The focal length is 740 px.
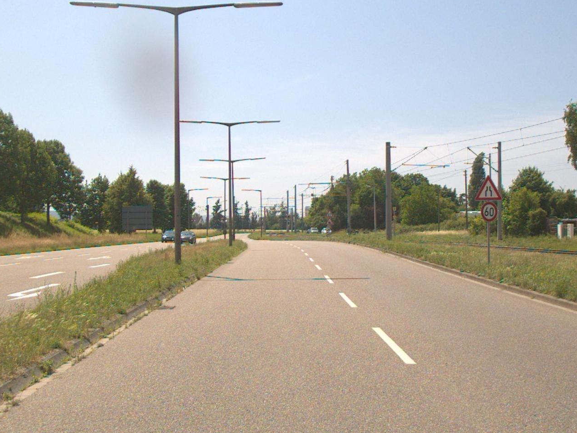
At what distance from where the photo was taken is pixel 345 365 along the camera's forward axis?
26.2 feet

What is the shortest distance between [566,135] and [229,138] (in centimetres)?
2541

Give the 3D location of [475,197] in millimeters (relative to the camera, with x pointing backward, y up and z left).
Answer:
(-22458, 544, -5699)

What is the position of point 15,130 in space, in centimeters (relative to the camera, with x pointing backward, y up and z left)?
(-6926, 767, 2567)

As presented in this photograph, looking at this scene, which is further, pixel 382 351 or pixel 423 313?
pixel 423 313

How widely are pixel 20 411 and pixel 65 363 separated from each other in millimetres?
2165

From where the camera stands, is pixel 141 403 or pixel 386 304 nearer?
pixel 141 403

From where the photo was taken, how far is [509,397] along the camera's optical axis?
6.64 meters

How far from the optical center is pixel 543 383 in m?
7.19

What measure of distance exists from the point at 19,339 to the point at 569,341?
6977 mm

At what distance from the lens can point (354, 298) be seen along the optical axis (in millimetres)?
15484

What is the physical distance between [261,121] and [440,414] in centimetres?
4885

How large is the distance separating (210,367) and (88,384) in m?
1.32

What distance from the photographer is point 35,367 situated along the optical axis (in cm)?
746

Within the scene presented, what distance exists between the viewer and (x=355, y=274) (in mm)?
22488

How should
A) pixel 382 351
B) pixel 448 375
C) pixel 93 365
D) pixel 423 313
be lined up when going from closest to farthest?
pixel 448 375 → pixel 93 365 → pixel 382 351 → pixel 423 313

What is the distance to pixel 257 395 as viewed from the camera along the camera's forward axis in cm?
674

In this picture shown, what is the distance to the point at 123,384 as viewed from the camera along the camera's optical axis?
279 inches

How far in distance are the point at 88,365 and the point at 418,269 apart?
55.9ft

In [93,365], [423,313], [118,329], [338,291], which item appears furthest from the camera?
[338,291]

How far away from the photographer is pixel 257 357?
858 cm

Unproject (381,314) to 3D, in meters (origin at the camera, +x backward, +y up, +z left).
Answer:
(-12.62, -1.61, -1.60)

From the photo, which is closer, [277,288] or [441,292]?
[441,292]
